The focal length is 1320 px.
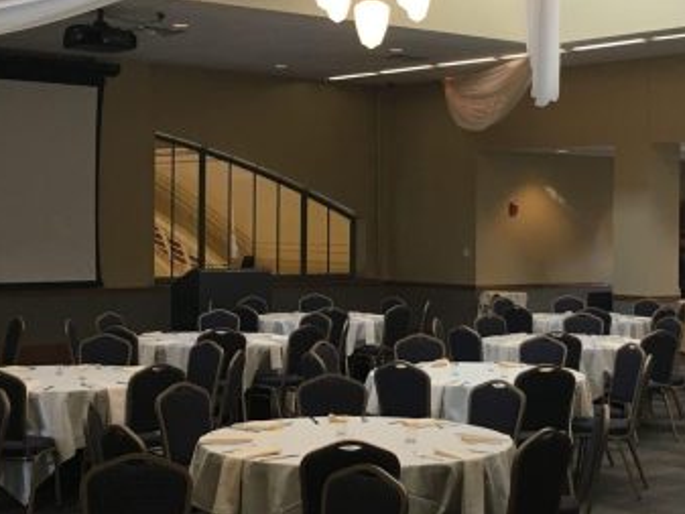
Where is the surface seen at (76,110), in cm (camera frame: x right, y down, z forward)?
(-335, -185, 1669)

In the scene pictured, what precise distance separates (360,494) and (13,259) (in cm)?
1189

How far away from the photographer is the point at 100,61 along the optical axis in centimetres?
1683

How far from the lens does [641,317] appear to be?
15059 mm

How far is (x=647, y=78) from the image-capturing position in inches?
666

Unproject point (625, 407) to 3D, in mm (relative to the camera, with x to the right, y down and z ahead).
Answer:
(2165, 1151, 10049)

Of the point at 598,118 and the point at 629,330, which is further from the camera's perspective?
the point at 598,118

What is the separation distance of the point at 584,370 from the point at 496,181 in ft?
27.8

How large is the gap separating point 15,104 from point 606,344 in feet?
26.9

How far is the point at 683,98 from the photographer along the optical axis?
16.5 meters

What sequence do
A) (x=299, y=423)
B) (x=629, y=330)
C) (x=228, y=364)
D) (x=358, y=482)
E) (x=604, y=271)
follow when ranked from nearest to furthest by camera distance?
(x=358, y=482), (x=299, y=423), (x=228, y=364), (x=629, y=330), (x=604, y=271)

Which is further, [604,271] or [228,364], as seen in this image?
[604,271]

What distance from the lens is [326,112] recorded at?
19.8m

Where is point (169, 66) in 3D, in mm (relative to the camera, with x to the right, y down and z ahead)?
(-2353, -2612, 18019)

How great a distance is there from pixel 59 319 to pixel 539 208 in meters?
7.63

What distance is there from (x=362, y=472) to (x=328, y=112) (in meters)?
15.1

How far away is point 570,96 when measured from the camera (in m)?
18.0

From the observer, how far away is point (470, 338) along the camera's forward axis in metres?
11.8

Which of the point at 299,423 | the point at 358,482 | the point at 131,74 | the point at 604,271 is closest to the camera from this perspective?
the point at 358,482

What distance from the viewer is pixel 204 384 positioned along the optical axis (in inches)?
397

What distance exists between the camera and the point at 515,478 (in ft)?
19.3

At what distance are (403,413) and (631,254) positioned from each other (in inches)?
367
